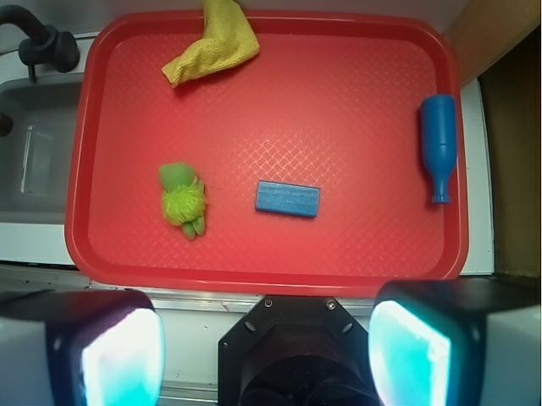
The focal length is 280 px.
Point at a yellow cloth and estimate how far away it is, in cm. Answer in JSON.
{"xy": [212, 44], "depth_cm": 29.6}
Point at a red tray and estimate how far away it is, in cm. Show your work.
Pixel: (356, 94)
Edges: (75, 145), (464, 159)
Span in pixels = sqrt((464 - 75)**2 + (159 - 145)**2) = 389 px
True span ~ 42.3 cm
Distance = focal length * true span / span in pixels = 280 * 42.3 / 389 = 30.4 cm
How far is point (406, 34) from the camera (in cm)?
31.0
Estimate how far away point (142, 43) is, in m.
0.325
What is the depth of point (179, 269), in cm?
29.6
